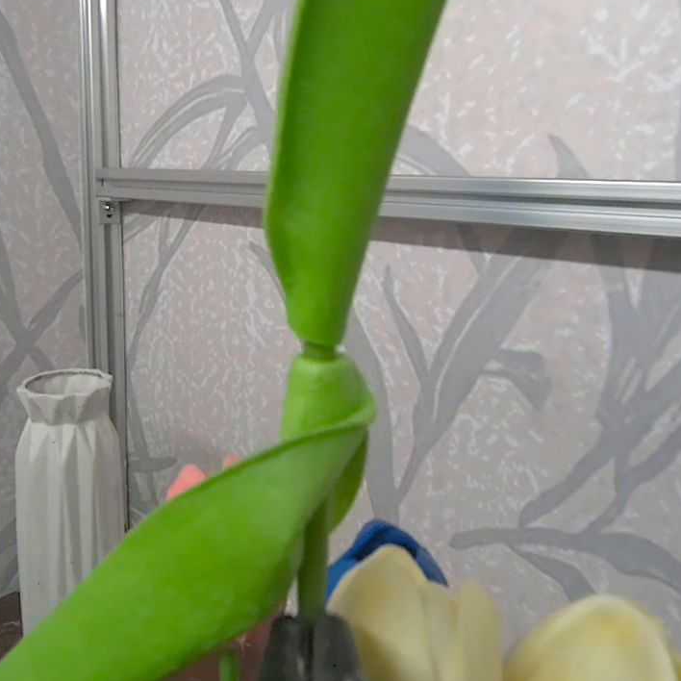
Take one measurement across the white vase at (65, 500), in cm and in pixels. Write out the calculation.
Physical span ≈ 7.9 cm
Edges: (17, 501), (123, 499)
Span in the image = √((123 − 17)² + (501 − 499)²) = 106 px
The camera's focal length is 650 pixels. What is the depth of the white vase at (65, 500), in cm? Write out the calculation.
Depth = focal length × physical span ÷ span in the image = 650 × 7.9 ÷ 106 = 48.4 cm
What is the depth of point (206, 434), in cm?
70.7
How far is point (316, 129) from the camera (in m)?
0.082
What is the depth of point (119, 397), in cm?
79.0
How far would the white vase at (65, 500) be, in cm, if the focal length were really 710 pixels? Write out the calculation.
Depth = focal length × physical span ÷ span in the image = 710 × 7.9 ÷ 106 = 52.9 cm
